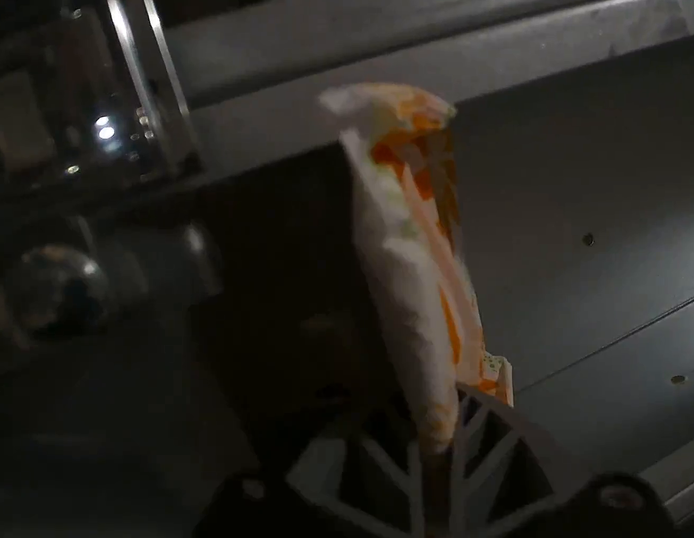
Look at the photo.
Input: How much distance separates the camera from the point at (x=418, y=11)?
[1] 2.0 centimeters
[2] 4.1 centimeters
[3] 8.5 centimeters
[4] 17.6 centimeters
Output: [3]
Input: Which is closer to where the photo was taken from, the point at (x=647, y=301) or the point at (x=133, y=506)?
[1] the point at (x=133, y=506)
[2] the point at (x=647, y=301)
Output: [1]
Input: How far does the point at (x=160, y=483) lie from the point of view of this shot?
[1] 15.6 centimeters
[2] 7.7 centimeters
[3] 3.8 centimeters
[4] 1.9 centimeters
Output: [2]
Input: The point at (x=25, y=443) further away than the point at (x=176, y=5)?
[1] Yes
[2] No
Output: [2]
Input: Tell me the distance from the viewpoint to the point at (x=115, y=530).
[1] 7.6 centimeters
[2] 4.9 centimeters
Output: [1]
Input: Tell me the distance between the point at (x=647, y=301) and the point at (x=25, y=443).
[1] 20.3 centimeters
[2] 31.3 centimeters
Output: [1]
